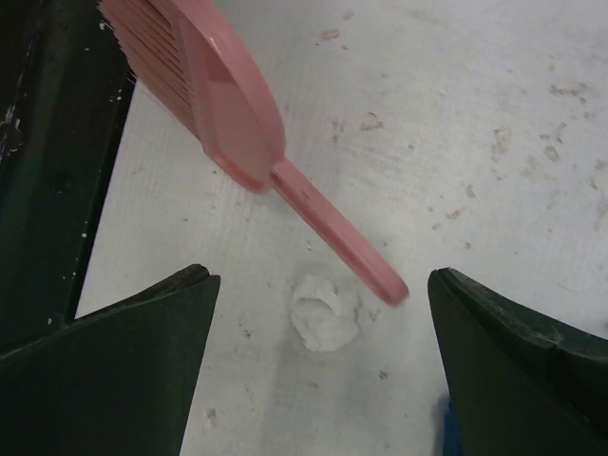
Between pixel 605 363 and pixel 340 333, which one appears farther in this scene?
pixel 340 333

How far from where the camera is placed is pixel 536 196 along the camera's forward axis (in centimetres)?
24.3

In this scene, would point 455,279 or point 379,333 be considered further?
point 379,333

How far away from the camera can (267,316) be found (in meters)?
0.254

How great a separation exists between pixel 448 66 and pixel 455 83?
0.035 ft

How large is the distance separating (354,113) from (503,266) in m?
0.130

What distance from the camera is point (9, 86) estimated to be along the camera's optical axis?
26.2 centimetres

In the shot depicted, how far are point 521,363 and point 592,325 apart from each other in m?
0.212

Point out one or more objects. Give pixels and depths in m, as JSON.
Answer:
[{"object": "white paper scrap", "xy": [326, 312], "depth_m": 0.239}]

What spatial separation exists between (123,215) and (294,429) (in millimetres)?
169

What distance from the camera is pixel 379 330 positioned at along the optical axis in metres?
0.250

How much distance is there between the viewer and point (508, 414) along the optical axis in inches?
3.35

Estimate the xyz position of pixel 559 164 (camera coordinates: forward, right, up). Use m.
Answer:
(0.242, 0.156, 0.039)

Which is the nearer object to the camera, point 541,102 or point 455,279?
point 455,279

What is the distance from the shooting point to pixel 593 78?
24.0 cm

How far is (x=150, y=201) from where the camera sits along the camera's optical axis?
258 mm

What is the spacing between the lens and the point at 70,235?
262 mm

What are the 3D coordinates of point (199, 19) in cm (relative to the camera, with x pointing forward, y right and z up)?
(12.6, -3.1, 6.3)
